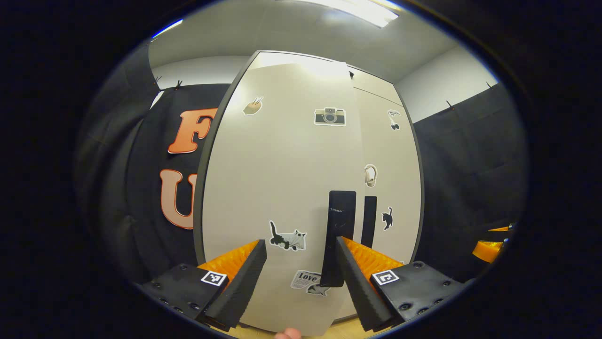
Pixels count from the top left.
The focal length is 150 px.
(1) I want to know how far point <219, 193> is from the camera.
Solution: 228 millimetres
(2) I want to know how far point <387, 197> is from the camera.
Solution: 287 millimetres
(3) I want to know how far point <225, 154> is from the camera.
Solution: 245 millimetres
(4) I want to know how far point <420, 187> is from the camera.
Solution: 325 millimetres
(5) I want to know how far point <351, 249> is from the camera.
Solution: 116 millimetres
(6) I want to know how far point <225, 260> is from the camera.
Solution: 91 millimetres
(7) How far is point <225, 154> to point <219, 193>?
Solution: 79 millimetres
